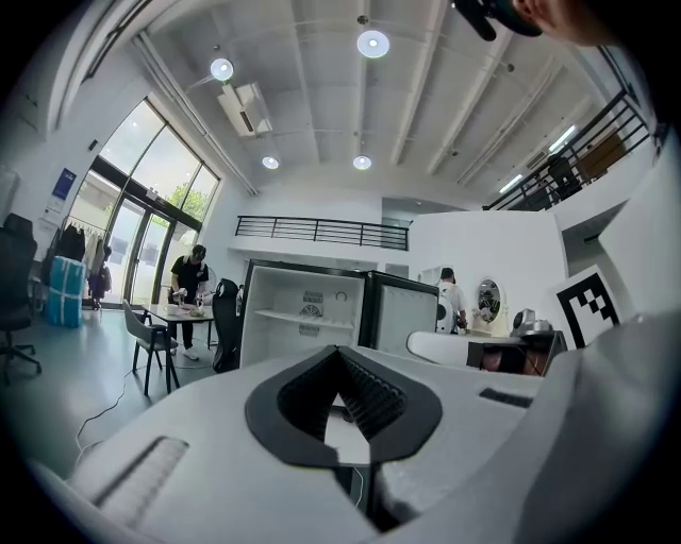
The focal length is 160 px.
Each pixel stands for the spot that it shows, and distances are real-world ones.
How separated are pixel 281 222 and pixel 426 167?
5.44 meters

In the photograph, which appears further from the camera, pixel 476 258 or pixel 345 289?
pixel 476 258

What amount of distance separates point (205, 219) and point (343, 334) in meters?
5.13

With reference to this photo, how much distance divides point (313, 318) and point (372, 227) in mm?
4826

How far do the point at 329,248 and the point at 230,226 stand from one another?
3.38 meters

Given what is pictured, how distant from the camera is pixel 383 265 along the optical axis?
4850mm

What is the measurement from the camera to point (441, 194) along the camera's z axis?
16.154 ft

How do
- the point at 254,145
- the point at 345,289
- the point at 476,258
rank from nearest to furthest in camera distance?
the point at 345,289
the point at 476,258
the point at 254,145

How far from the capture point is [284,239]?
493.8 centimetres

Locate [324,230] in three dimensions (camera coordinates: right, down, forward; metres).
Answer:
(-0.509, -1.272, 5.008)

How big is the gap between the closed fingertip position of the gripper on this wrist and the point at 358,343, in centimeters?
38.7

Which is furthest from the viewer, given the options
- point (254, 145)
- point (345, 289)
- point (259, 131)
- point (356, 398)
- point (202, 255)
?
point (254, 145)

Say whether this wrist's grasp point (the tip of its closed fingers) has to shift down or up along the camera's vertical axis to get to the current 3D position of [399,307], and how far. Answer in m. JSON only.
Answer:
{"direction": "down", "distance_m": 0.068}

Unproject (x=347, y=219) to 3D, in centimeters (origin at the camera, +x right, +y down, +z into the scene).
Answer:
(23.8, -163.1, 503.3)

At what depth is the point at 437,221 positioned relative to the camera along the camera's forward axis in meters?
3.20

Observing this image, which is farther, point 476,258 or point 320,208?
point 320,208

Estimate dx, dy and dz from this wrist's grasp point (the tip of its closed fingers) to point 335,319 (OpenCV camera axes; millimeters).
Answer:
(-26, 158, 555)

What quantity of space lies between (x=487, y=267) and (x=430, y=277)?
1203 millimetres

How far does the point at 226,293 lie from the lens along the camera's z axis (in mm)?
1207

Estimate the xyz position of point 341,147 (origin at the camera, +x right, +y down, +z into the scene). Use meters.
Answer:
(0.032, -3.866, 4.325)

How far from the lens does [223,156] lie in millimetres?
3241

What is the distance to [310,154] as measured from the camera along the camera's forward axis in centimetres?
460.5

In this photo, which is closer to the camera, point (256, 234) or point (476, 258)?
point (476, 258)

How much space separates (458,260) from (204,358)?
167.35 inches

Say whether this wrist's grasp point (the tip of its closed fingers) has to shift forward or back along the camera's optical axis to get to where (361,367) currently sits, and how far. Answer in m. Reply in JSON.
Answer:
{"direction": "back", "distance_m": 0.031}

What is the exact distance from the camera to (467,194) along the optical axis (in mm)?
4891

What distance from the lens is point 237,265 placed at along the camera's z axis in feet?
16.98
